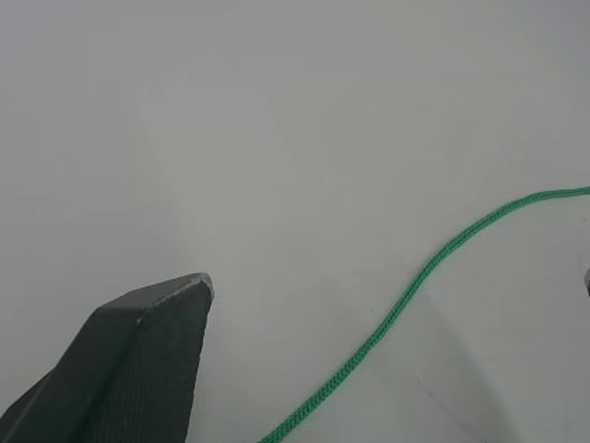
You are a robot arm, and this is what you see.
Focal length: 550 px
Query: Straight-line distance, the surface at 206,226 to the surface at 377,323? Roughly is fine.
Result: about 6 cm
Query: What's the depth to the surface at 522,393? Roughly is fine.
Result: about 14 cm
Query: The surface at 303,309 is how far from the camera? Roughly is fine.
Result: about 15 cm
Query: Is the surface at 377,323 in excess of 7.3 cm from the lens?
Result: yes
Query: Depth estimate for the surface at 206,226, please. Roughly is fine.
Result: about 17 cm
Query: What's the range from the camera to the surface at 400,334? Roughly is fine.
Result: about 14 cm
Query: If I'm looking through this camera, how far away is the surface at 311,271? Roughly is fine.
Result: about 16 cm
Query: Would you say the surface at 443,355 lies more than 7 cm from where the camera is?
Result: yes
